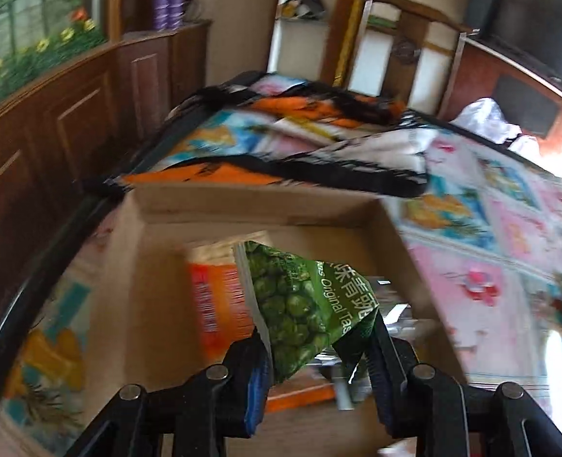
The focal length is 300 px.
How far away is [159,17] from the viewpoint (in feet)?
3.220

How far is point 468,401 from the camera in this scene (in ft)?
0.199

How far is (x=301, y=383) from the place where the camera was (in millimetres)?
148

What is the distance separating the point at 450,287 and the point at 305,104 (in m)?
0.301

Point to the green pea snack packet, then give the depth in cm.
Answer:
(310, 306), 9.0 cm

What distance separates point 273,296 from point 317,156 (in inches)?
9.17

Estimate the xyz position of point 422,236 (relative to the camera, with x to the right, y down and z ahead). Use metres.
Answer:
(0.139, 0.008, 0.271)

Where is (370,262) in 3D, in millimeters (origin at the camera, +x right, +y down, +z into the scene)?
(74, 28, 238)

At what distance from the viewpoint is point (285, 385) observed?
0.146 metres

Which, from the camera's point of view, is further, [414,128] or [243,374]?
[414,128]

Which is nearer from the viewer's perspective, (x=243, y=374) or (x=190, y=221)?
(x=243, y=374)

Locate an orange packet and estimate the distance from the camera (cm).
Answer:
(218, 299), 17.0 cm

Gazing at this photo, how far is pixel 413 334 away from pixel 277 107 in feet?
1.084

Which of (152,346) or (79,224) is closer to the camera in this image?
(152,346)

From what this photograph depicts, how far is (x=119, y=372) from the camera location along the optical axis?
0.474 ft

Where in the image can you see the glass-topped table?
(492, 221)

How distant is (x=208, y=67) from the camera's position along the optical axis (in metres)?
1.468

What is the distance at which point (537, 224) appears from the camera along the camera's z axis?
1.049ft

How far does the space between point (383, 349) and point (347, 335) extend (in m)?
0.014

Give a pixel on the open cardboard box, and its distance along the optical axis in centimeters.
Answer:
(255,209), 23.5 centimeters

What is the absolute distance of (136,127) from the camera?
1207 millimetres
